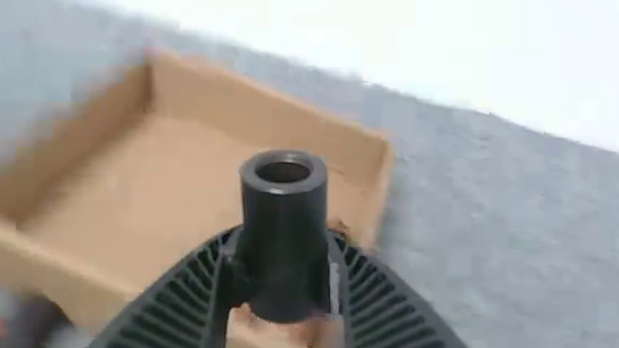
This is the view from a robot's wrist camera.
How long is the black sleeve, in cm?
Answer:
It measures roughly 3.8 cm.
Hey, how wide's the black sleeve, in cm?
Answer:
1.9 cm, roughly.
the black sleeve or the box nearer to camera
Answer:
It looks like the black sleeve is nearer.
